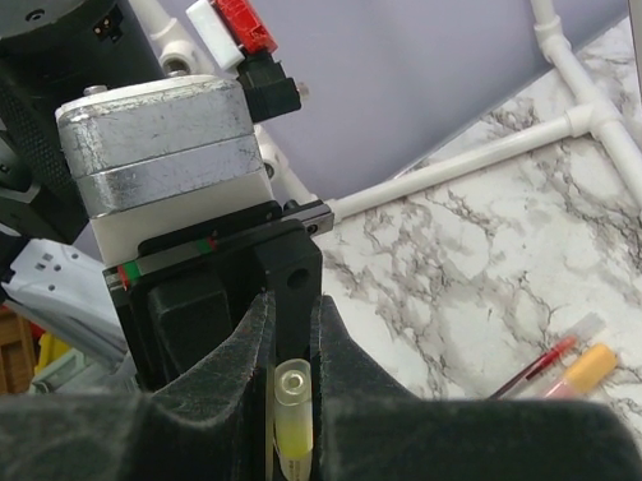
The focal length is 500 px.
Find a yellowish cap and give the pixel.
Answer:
[294, 425]

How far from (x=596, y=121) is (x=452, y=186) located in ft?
0.53

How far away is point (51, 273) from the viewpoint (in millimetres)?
430

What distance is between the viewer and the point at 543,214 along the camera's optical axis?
505 millimetres

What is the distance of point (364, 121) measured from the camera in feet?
2.30

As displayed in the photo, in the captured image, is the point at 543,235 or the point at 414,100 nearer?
the point at 543,235

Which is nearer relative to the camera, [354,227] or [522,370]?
[522,370]

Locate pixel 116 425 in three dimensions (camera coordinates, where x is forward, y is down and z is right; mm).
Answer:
(36, 13, -15)

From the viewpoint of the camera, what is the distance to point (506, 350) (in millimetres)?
440

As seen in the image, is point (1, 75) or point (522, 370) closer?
point (1, 75)

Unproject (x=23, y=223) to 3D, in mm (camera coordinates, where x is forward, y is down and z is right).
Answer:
(239, -8, -143)

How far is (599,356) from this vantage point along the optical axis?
39.1cm

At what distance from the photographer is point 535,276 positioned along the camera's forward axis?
0.47 meters

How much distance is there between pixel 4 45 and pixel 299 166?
56.0 cm

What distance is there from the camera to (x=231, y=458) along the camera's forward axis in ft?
0.20

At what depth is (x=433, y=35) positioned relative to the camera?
661 mm

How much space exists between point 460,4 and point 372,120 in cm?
18.5

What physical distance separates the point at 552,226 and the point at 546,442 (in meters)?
0.51
